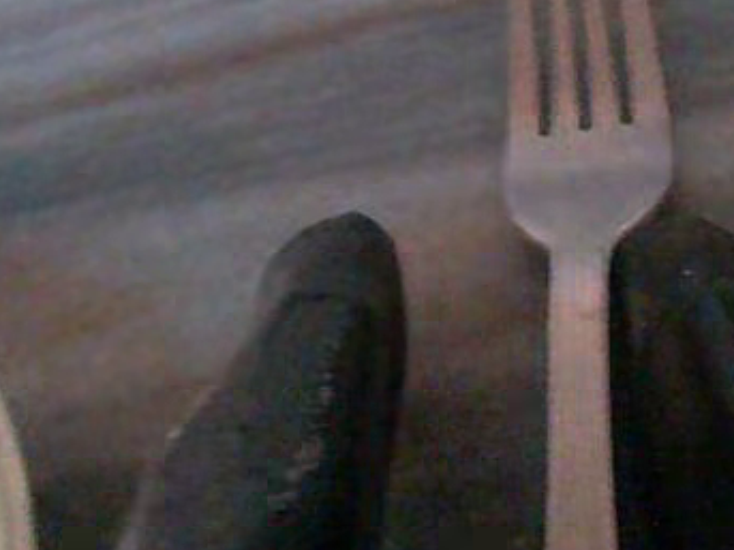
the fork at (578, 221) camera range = 11 cm
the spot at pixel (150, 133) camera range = 16 cm
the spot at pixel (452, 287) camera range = 11 cm
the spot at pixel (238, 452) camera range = 6 cm
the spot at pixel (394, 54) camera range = 15 cm
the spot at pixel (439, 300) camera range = 11 cm
